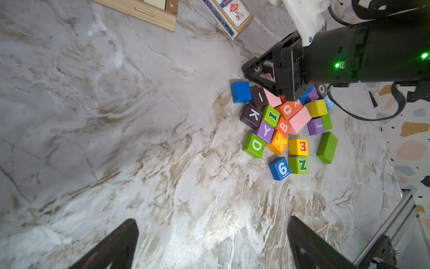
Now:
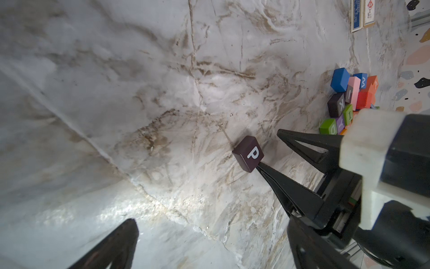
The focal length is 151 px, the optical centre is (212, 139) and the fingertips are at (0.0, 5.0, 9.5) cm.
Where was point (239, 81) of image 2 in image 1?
[101, 189]
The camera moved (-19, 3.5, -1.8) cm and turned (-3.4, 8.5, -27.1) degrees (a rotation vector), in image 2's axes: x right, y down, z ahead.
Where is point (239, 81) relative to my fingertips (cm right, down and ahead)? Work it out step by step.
Same point in image 1: (101, 189)
Lens distortion: small
Corrected for the turn = (101, 189) rotated by (3.4, -8.5, 27.1) degrees = (53, 117)
Parallax in x = 53 - 239 = -186 px
Pixels from centre = 53 - 212 = -159 px
Depth = (focal length * move right - pixels from centre * move ahead) / parallax = (151 * (-19) - (-159) * (-1.8)) / (-186) = (-2869 - 286.2) / (-186) = -3155.2 / (-186) = 17.0 cm
Right of the camera ≈ 3.0 cm
Down from the camera ≈ -6.1 cm
Offset = (right, down, depth) - fingertips = (3.0, -6.1, 17.0) - (0.0, 5.0, 9.5) = (3.0, -11.1, 7.5) cm
Is that point where the fingertips would close? no
